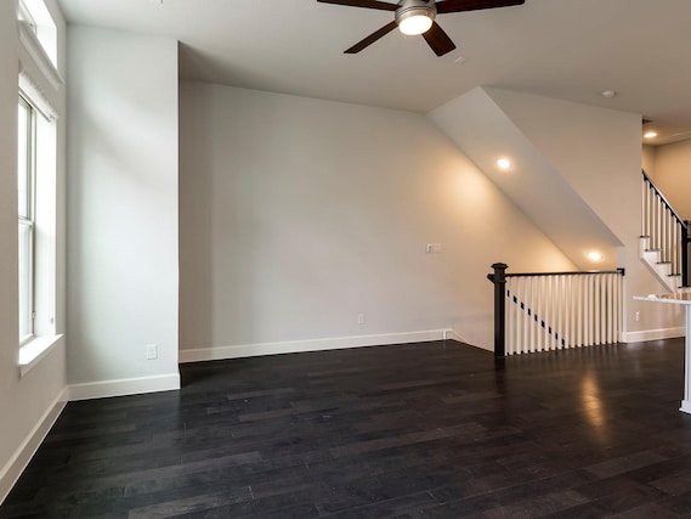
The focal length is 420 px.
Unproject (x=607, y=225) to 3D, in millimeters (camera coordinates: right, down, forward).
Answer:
(3312, -431, 5476)

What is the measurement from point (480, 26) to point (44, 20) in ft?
10.8

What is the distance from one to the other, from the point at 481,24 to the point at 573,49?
1.05 metres

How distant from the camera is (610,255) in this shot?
5.93 m

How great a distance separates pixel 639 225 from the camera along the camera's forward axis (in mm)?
5724

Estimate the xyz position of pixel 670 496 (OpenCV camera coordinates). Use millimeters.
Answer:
(1590, 1159, 2131)

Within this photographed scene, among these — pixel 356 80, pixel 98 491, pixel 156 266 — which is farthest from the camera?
pixel 356 80

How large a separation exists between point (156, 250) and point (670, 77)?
538 centimetres

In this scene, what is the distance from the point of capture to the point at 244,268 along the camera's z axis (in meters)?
4.73

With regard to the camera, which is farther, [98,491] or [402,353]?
[402,353]

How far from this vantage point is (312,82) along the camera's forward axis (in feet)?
15.0

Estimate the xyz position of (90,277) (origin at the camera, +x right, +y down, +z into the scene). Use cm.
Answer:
(-209, 15, 338)

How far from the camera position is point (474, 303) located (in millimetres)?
6030

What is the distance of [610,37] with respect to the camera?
3.65m

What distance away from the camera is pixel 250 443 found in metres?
2.63

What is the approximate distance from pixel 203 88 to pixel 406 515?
4403 mm

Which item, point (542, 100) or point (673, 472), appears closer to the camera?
point (673, 472)

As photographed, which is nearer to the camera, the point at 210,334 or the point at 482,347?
the point at 210,334

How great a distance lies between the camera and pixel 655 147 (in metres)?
7.33

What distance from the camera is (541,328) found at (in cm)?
554

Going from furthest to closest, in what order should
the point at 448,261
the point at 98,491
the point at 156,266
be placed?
1. the point at 448,261
2. the point at 156,266
3. the point at 98,491

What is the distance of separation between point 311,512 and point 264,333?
3.00 metres

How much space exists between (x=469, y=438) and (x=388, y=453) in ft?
1.92
